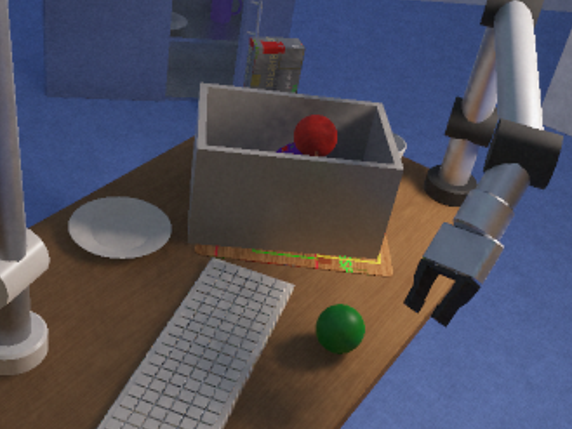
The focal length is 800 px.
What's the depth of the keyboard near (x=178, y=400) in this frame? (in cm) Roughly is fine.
96 centimetres.

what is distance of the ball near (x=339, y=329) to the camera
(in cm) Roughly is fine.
105 centimetres.

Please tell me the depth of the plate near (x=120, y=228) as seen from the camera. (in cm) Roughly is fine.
123 centimetres.

